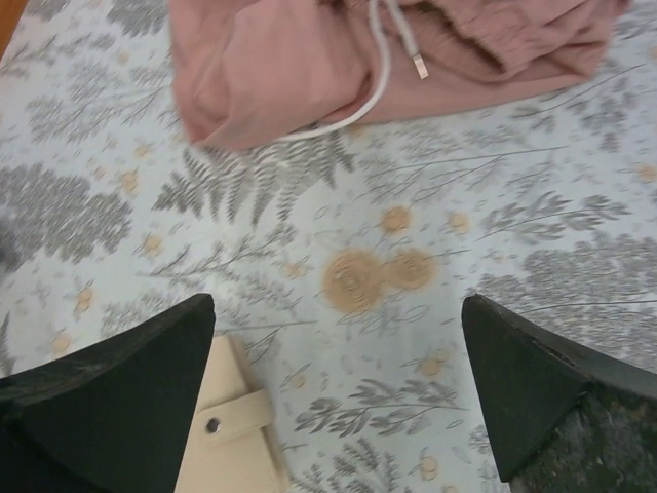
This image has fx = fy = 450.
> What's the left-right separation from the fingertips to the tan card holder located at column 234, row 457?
Left: 6.3 cm.
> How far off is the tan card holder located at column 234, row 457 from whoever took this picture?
26.9 cm.
